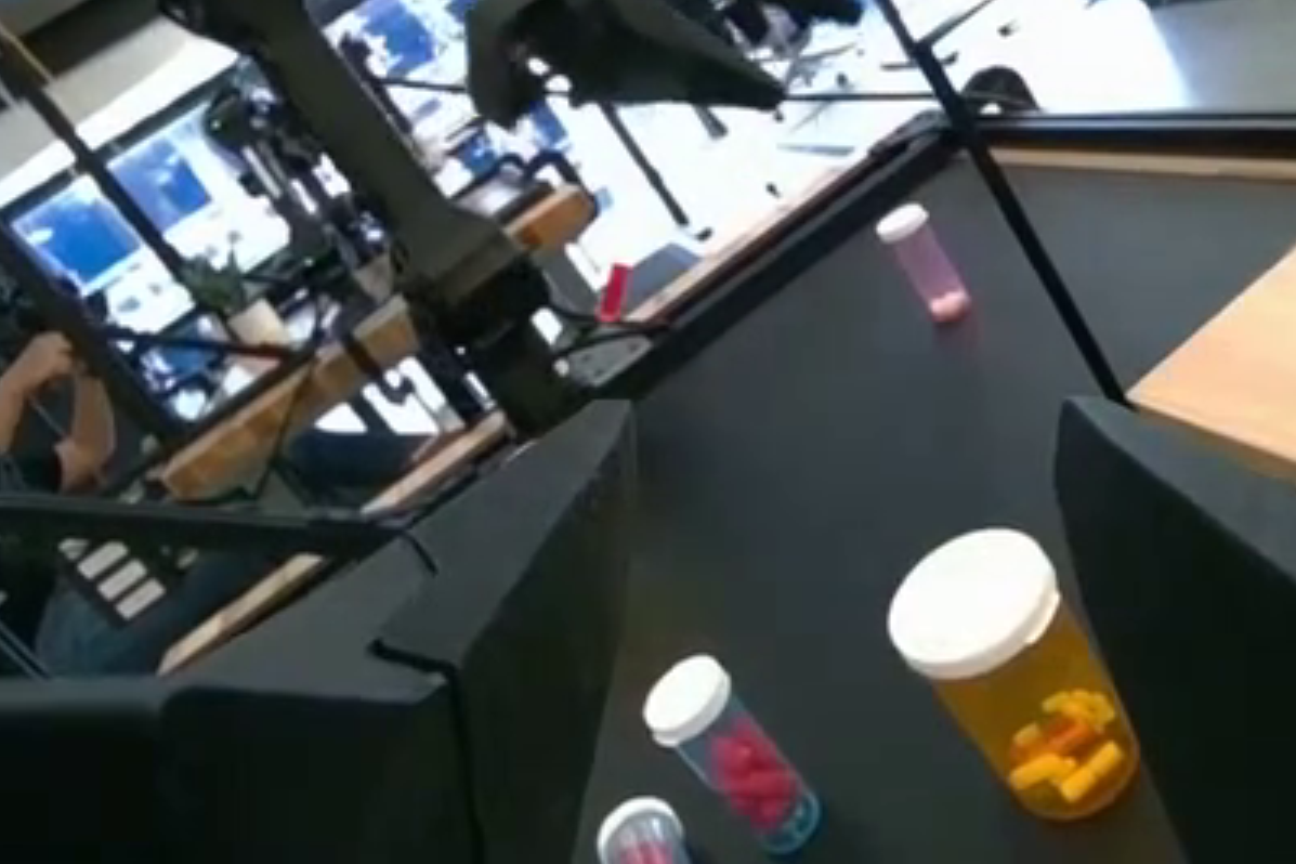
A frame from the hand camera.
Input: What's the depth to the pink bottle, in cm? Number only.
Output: 58.9
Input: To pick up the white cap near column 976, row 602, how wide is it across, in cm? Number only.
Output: 4.3
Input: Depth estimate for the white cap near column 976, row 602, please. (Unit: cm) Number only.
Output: 26.3
